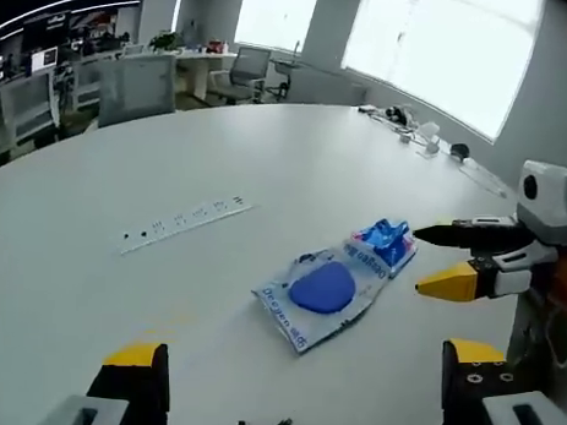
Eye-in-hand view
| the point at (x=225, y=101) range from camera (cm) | 271.4 |
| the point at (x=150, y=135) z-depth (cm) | 68.4 |
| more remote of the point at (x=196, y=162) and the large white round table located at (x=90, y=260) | point at (x=196, y=162) |
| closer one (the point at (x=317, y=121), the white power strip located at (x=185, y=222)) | white power strip located at (x=185, y=222) |
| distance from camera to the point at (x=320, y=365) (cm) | 28.0 |
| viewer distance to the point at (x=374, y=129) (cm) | 117.9 |
